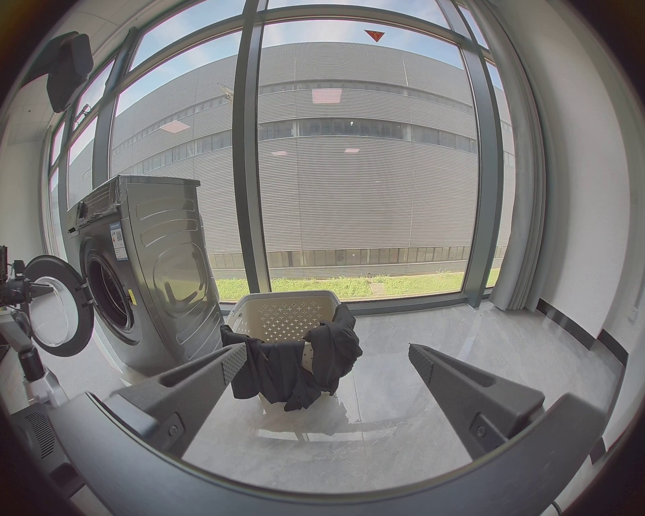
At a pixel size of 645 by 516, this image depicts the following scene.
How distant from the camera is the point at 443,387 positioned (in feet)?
0.184
